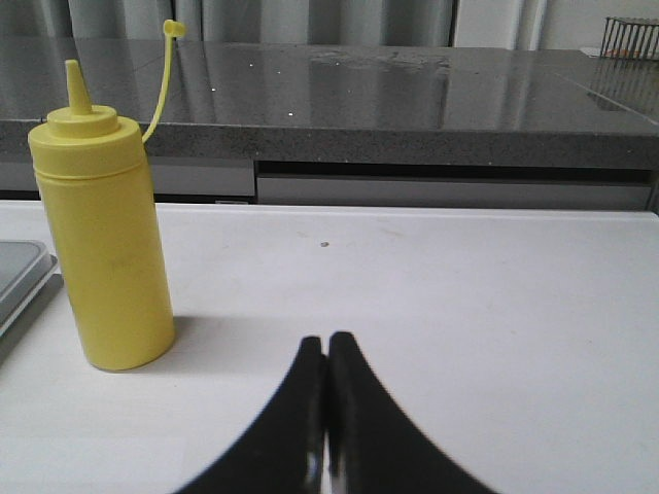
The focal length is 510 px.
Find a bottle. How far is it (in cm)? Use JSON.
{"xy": [93, 172], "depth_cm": 29.2}
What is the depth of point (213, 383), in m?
0.344
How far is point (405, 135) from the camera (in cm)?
54.2
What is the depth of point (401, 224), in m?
0.553
